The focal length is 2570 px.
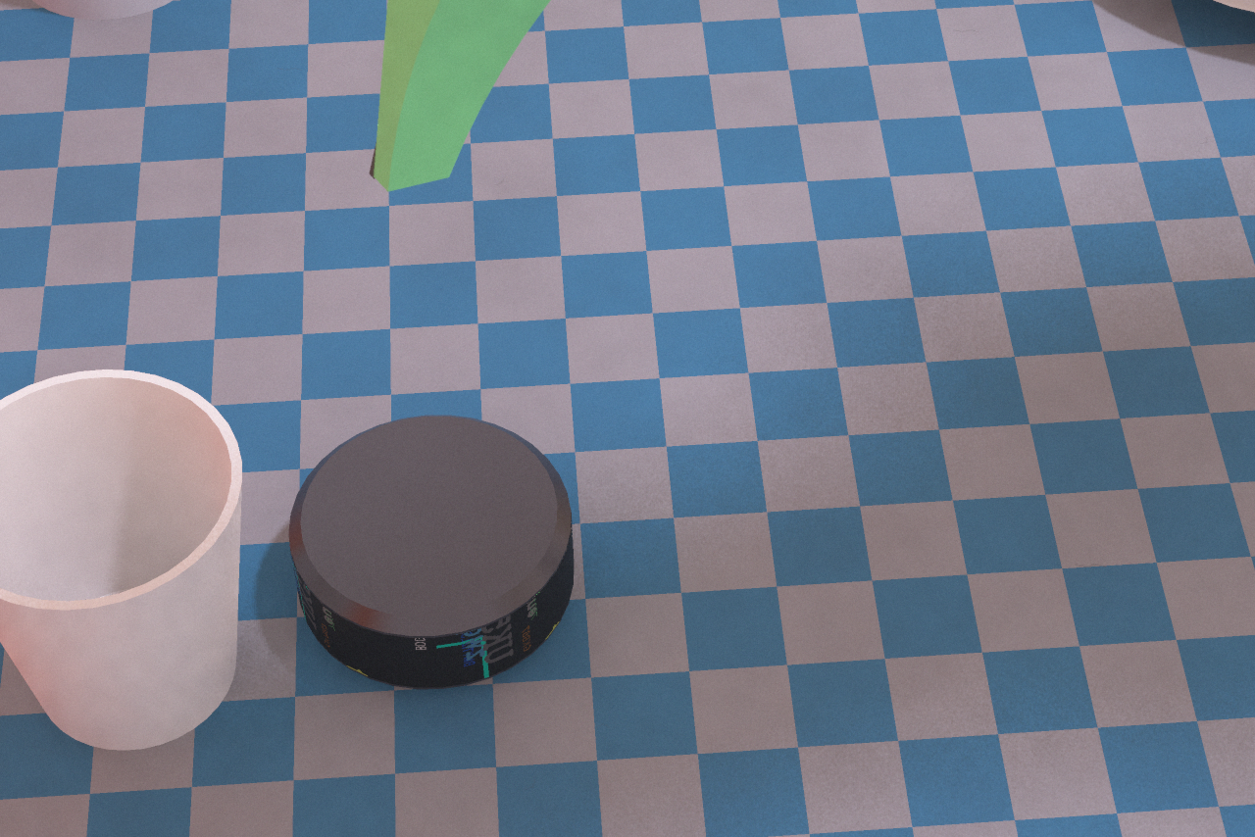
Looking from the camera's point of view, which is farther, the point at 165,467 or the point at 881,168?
the point at 881,168

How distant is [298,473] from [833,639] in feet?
0.59

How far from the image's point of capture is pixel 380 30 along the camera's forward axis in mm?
968

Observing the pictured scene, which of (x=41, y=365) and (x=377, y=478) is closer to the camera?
(x=377, y=478)

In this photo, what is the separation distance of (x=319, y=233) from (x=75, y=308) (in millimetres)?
88

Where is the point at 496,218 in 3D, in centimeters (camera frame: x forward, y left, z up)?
(90.2, 4.6, 7.0)

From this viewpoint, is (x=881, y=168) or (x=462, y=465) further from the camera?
(x=881, y=168)

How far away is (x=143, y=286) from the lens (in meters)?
0.88

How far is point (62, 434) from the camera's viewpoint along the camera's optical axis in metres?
0.75

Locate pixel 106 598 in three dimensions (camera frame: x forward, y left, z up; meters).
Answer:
(0.687, 0.139, -0.048)

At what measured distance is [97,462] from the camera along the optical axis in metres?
0.76

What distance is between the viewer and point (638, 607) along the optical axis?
791 mm

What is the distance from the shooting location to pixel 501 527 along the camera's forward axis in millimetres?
767

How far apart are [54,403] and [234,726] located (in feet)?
0.36

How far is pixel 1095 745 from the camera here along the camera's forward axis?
755mm

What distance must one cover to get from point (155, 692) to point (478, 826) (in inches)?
3.94

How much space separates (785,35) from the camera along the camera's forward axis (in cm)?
96.3

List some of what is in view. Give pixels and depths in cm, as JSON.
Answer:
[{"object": "can", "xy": [432, 551], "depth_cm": 76.2}]
